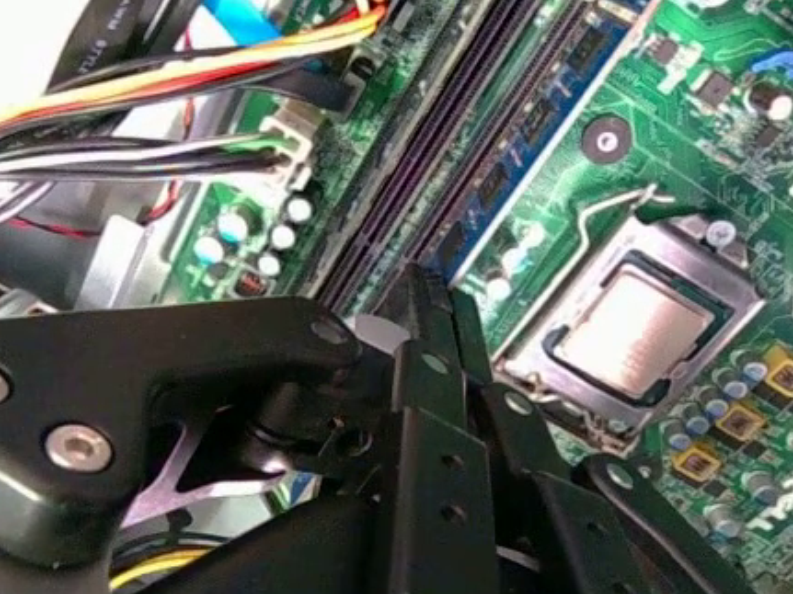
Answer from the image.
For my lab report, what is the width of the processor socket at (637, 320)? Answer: 57mm.
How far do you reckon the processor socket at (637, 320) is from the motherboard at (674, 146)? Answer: 46mm.
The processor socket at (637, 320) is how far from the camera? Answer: 195mm.
